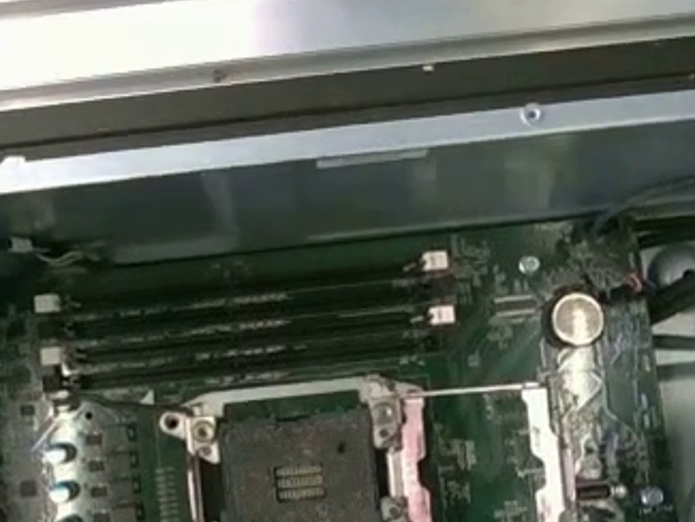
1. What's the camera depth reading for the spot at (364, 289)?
0.335 m
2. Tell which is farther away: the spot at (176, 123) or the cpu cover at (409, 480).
The cpu cover at (409, 480)
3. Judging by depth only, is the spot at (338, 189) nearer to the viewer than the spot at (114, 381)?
Yes
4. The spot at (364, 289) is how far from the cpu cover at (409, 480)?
0.075 m
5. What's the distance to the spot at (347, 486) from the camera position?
0.319 m
